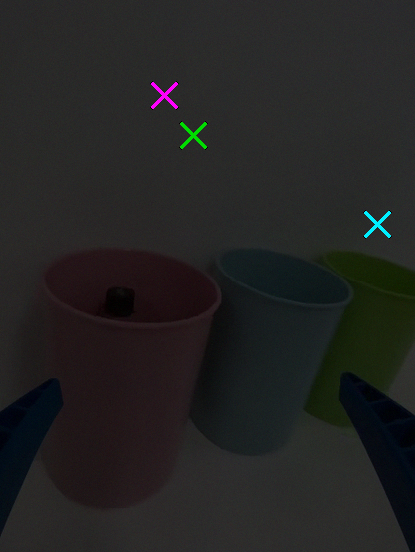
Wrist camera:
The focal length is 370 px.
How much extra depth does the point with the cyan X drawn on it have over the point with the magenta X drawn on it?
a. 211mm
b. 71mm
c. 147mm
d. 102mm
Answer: a. 211mm
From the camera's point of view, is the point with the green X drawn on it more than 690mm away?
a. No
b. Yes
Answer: a. No
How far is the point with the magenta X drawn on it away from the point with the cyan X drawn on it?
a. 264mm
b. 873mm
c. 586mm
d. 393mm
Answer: d. 393mm
